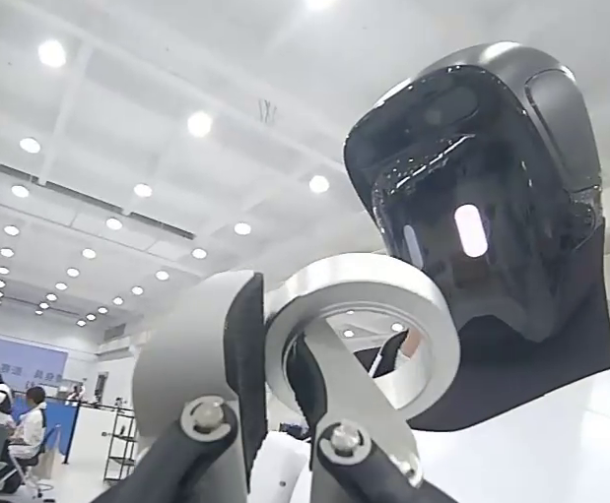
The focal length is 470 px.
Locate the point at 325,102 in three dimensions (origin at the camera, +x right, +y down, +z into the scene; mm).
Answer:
(216, -1582, 5334)

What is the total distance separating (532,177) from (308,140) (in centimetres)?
557.5

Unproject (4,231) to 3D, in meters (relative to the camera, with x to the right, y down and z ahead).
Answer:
(-4.797, -0.345, 7.258)

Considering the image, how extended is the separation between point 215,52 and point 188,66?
33.3 centimetres

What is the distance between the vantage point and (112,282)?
313.21 inches

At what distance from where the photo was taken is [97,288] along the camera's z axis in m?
7.89

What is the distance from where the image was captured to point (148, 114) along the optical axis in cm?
567.3

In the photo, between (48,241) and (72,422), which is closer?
(72,422)

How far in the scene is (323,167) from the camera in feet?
19.99

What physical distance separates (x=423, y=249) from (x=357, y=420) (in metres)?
0.29

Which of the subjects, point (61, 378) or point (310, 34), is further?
point (61, 378)

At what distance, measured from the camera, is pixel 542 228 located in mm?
328

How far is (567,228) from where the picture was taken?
0.33 meters

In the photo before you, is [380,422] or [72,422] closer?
[380,422]

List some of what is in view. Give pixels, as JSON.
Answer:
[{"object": "large silver ring", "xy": [364, 345]}]

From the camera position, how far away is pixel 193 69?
5.08 m

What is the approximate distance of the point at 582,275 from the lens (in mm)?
344

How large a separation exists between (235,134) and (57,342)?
4684 millimetres
